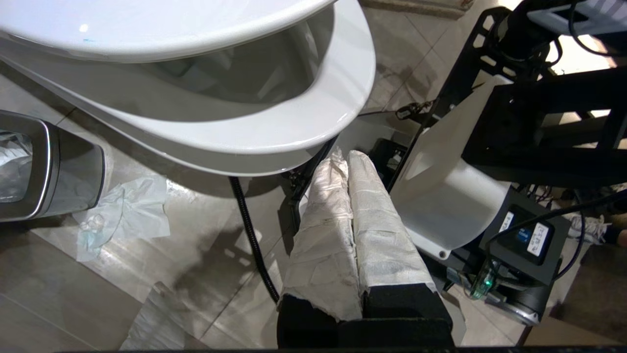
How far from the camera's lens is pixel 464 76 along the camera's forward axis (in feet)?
2.20

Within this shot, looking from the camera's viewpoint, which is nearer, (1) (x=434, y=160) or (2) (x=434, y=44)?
(1) (x=434, y=160)

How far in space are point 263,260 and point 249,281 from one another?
0.07 metres

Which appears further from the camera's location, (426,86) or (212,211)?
(426,86)

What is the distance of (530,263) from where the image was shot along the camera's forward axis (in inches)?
18.41

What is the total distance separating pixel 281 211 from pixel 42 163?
54.0 cm

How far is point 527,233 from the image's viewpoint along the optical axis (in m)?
0.47

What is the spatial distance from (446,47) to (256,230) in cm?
89.1

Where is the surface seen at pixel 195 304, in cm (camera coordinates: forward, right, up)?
(85.4, -31.1, -33.1)

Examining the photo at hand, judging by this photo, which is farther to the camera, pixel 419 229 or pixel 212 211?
pixel 212 211

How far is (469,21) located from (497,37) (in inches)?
21.99

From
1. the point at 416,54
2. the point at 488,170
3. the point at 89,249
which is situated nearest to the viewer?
the point at 488,170

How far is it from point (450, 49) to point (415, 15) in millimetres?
172

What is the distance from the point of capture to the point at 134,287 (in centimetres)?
82.8

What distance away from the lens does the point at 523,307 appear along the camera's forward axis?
63.7cm

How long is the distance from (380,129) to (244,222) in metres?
0.44

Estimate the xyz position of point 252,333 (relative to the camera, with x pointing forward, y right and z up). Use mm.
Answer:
(879, -164, -421)

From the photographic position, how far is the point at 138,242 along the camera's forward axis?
0.83 metres

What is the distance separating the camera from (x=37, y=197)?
0.52m

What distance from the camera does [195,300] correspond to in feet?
2.80

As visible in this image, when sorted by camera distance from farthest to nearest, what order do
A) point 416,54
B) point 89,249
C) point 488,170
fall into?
1. point 416,54
2. point 89,249
3. point 488,170

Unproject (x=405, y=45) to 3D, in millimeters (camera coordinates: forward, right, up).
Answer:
(1070, 319, 457)

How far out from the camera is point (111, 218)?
80.8 centimetres
